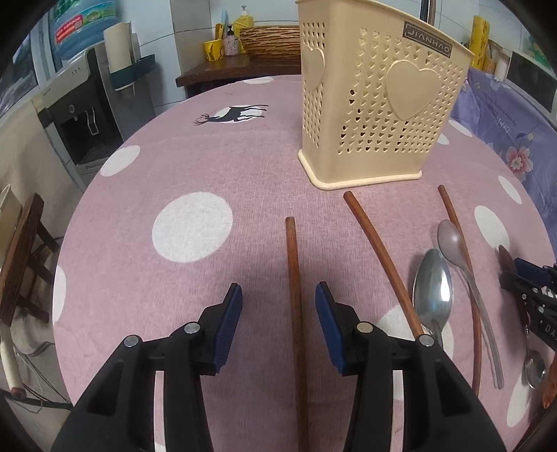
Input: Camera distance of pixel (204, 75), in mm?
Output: 530 millimeters
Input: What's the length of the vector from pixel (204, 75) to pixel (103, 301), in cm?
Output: 71.6 centimeters
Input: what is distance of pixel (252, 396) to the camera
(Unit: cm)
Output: 9.2 centimeters
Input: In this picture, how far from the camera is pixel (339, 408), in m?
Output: 0.085 meters
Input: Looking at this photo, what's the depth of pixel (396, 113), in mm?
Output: 122 millimeters
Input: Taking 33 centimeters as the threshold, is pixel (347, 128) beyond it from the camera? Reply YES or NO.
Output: NO
